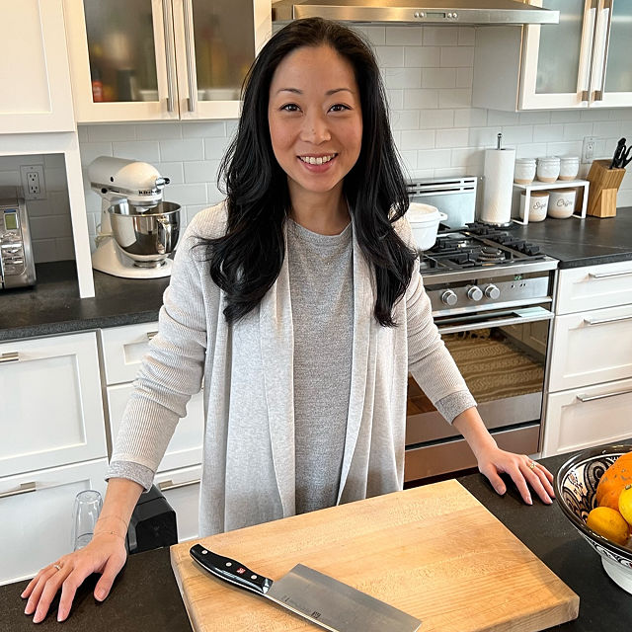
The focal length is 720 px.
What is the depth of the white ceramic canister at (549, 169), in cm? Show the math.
Edge pixels: (548, 156), (548, 182)
True size ≈ 12.1 cm
Size in pixels = 182 - 156 = 26 px
Depth = focal length · true size / size in pixels = 720 · 12.1 / 26 = 335.1 cm
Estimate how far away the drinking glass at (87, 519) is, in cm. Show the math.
Edge pixels: (87, 489), (84, 546)
True size ≈ 15.5 cm
Size in pixels = √((87 - 84)² + (546 - 489)²) = 57 px
Depth = focal length · true size / size in pixels = 720 · 15.5 / 57 = 195.8 cm
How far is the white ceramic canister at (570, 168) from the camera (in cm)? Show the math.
Edge pixels: (569, 156), (569, 180)
True size ≈ 11.5 cm
Size in pixels = 180 - 156 = 24 px
Depth = focal length · true size / size in pixels = 720 · 11.5 / 24 = 345.0 cm
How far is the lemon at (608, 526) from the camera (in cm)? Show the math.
Edge pixels: (589, 512), (630, 535)
True size ≈ 6.1 cm
Size in pixels = √((630 - 589)² + (535 - 512)²) = 47 px
Depth = focal length · true size / size in pixels = 720 · 6.1 / 47 = 93.4 cm
